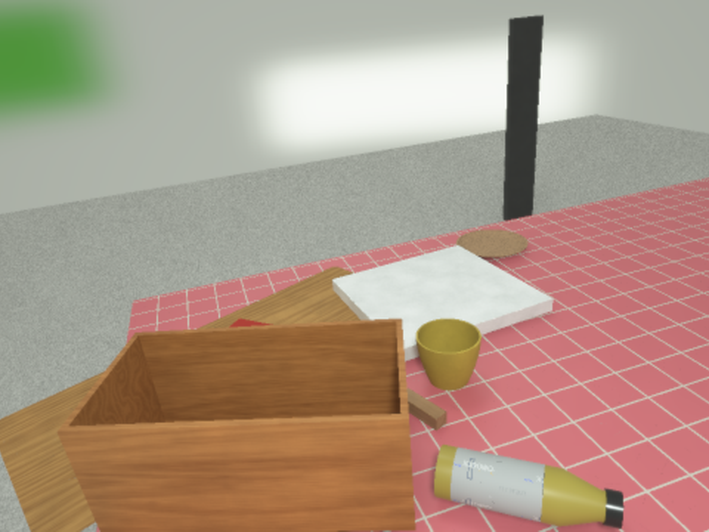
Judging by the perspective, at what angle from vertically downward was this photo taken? 65°.
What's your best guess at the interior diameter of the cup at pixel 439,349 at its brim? 2.9in.
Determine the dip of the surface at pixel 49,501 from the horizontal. 0°.
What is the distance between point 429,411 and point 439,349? 4.5in.
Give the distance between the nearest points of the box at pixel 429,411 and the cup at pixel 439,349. 1.3in.
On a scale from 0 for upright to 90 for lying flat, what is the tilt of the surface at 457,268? 90°.
